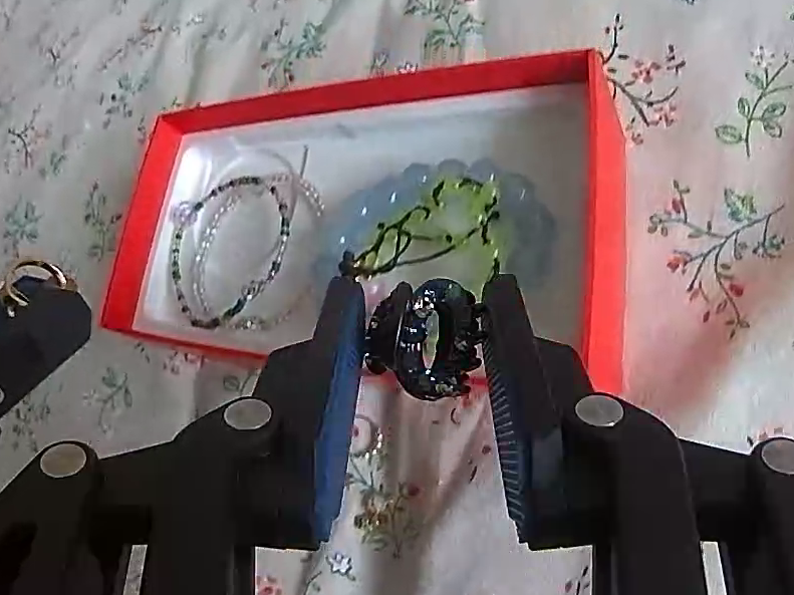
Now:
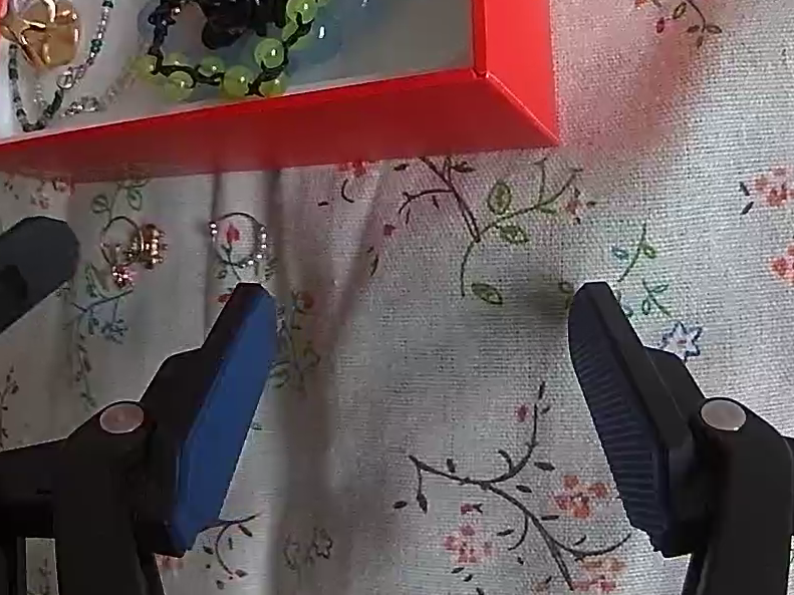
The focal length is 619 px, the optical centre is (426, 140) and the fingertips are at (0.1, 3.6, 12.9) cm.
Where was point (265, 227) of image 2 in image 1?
[381, 430]
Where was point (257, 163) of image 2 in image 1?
[383, 386]
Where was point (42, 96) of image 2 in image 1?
[210, 304]
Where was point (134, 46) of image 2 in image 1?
[302, 284]
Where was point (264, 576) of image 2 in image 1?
out of view
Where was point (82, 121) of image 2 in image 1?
[250, 336]
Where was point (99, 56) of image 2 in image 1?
[270, 285]
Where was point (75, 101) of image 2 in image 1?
[245, 318]
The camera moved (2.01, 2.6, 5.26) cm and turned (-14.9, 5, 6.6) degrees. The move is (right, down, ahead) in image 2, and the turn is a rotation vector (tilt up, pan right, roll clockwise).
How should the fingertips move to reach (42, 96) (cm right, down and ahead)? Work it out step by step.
Same point in image 1: (210, 304)
Lens distortion: too large to triangulate
Depth by eye ≈ 15.6 cm
Right of the camera ≈ -11.3 cm
Down from the camera ≈ -1.3 cm
Offset = (right, down, depth) - fingertips = (-11.3, -1.3, 15.6) - (0.1, 3.6, 12.9) = (-11.4, -4.9, 2.7) cm
Between the fingers? no
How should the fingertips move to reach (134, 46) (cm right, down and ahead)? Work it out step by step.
Same point in image 1: (302, 284)
Lens distortion: too large to triangulate
Depth by eye ≈ 14.4 cm
Right of the camera ≈ -7.5 cm
Down from the camera ≈ -2.4 cm
Offset = (right, down, depth) - fingertips = (-7.5, -2.4, 14.4) - (0.1, 3.6, 12.9) = (-7.6, -6.0, 1.5) cm
Between the fingers? no
